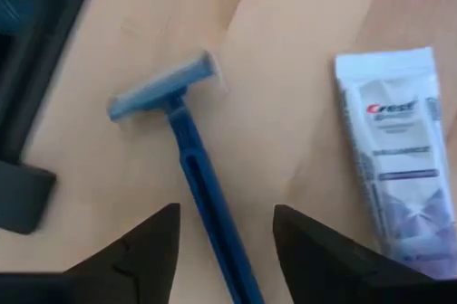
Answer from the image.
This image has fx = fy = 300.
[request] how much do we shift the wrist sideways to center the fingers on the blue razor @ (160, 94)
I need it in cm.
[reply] 2.6cm left.
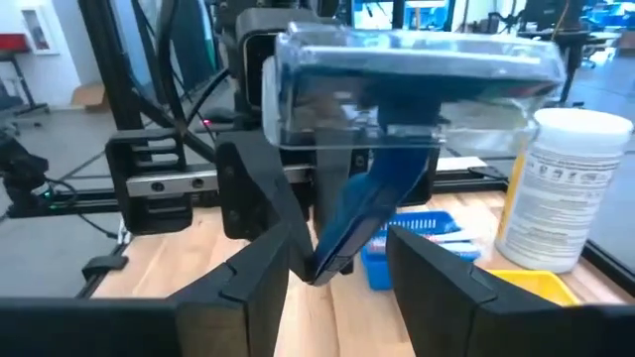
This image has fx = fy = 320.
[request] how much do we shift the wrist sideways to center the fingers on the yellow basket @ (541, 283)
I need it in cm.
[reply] 25.7cm right.
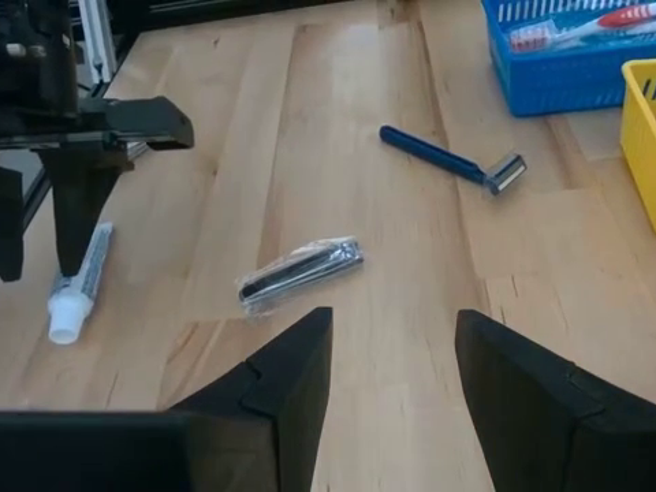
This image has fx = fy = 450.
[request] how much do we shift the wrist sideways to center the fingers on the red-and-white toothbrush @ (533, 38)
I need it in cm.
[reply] 12.1cm right.
